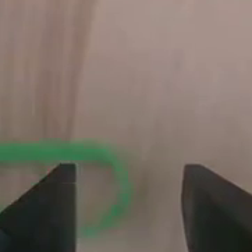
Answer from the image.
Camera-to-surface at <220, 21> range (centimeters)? 13
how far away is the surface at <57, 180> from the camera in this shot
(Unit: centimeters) 9
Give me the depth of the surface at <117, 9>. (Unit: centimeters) 12
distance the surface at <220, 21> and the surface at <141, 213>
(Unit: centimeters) 6
